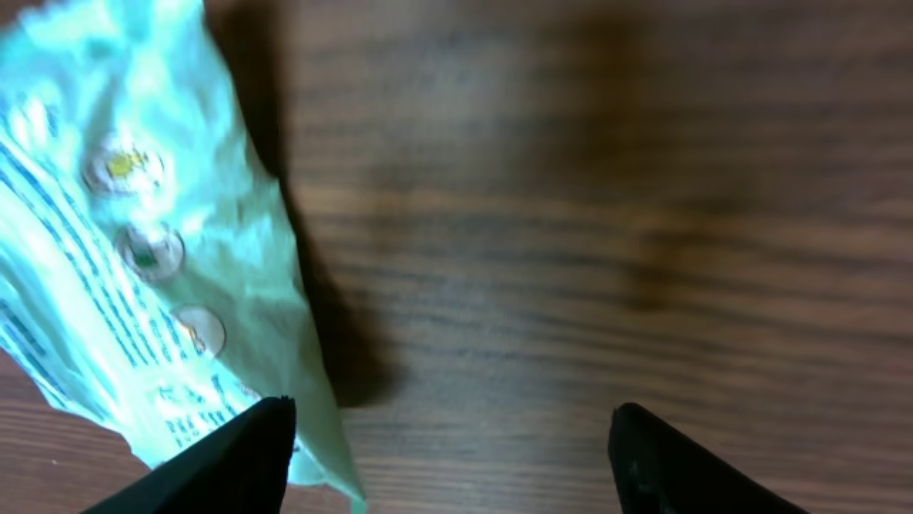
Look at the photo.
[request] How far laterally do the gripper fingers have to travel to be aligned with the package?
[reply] 75 millimetres left
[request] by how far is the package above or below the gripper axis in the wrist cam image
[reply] 5 millimetres up
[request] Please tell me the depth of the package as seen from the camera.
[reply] 116 millimetres
